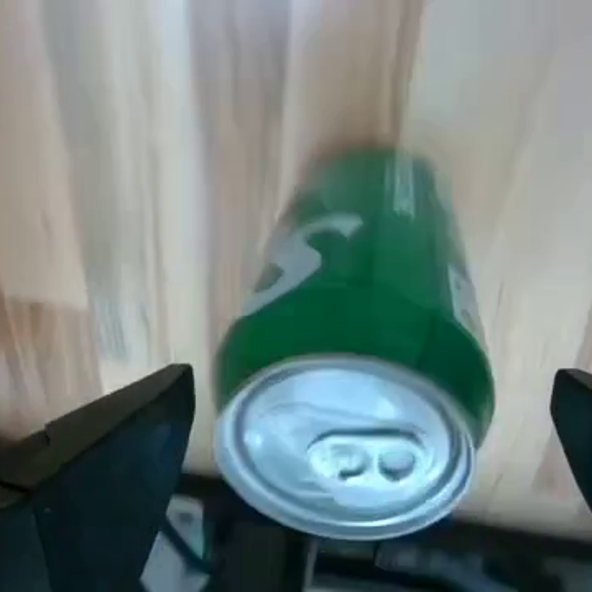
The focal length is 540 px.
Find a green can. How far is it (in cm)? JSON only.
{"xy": [356, 375], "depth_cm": 10.2}
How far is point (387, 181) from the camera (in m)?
0.170
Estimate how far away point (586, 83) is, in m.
0.182
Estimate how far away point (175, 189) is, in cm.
22.0
